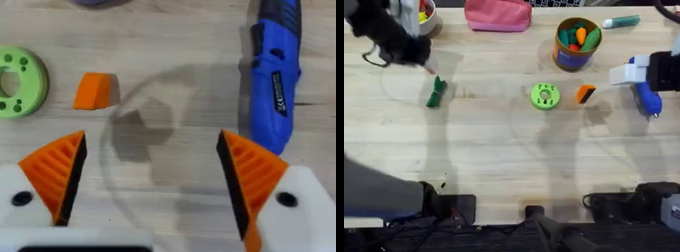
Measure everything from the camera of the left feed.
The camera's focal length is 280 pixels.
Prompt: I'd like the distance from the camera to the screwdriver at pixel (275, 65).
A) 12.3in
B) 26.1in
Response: A

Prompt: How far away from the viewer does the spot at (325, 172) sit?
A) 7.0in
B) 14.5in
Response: B

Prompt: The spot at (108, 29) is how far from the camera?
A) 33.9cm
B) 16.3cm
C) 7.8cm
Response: A

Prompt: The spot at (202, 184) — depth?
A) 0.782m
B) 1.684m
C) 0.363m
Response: C

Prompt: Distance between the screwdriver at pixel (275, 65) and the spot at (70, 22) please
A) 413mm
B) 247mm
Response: B

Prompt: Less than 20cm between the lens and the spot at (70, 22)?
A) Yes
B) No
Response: B

